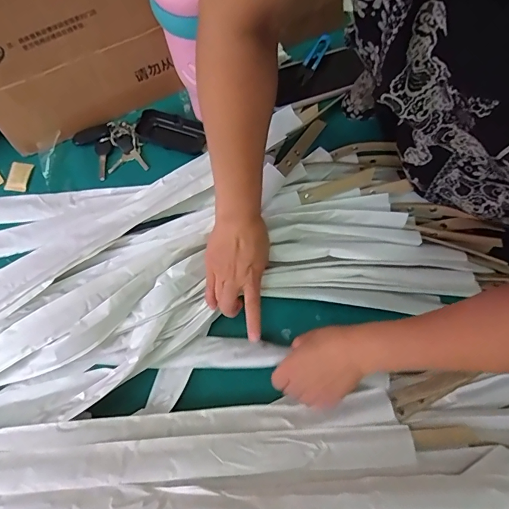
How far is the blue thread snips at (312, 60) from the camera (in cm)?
66.5
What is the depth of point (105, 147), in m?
0.631
